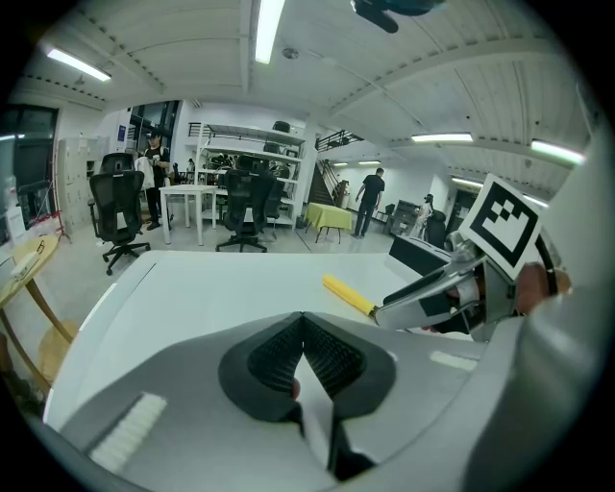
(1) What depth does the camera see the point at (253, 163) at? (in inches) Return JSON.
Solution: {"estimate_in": 47.1}
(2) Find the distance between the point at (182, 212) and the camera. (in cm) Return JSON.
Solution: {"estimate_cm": 270.4}
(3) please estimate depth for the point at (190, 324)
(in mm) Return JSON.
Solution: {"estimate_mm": 128}
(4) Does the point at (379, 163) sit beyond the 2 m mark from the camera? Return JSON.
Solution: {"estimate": true}
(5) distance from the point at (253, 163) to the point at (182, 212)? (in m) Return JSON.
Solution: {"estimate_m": 2.749}
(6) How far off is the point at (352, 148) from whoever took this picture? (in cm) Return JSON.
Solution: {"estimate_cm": 479.5}
